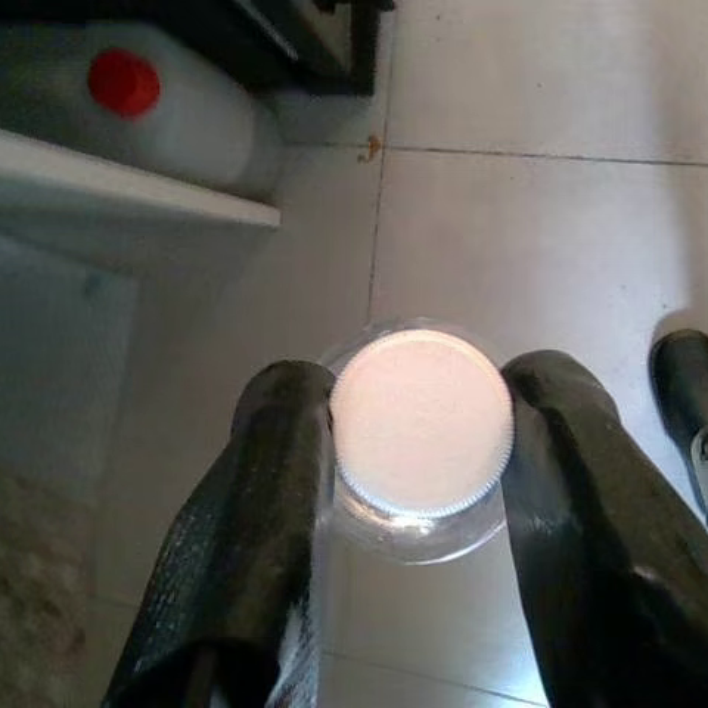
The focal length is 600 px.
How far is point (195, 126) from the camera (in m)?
0.47
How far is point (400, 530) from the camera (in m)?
0.10
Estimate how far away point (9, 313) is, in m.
0.79
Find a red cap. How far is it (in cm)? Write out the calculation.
Pixel: (120, 96)
Opposite edges: (109, 111), (137, 55)
Size in the image = sqrt((137 - 109)^2 + (111 - 55)^2) = 63 px
Real size: about 4.6 cm
Depth = focal length * real size / size in the image = 600 * 4.6 / 63 = 43.8 cm
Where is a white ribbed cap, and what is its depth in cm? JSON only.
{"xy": [421, 421], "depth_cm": 9.0}
